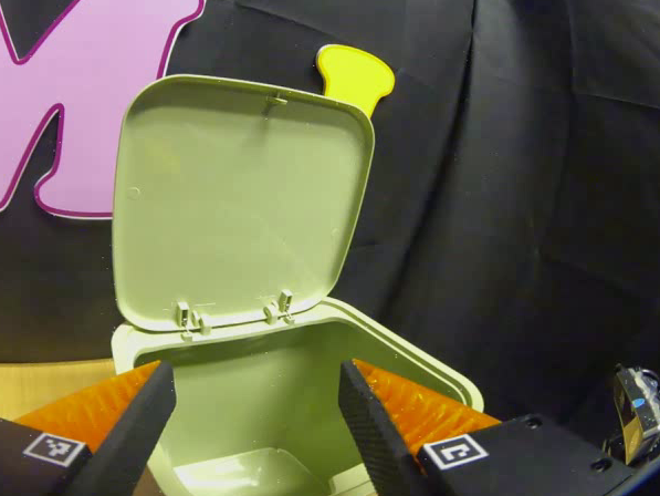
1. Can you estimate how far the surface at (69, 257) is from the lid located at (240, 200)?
25.7cm.
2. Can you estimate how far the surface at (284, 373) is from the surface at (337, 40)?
45.7cm.
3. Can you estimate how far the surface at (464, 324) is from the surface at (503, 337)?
9.2cm.
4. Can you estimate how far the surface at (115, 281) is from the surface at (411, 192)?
53.2cm.
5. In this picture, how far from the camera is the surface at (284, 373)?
34.6cm.
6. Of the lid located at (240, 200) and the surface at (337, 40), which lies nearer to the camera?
The lid located at (240, 200).
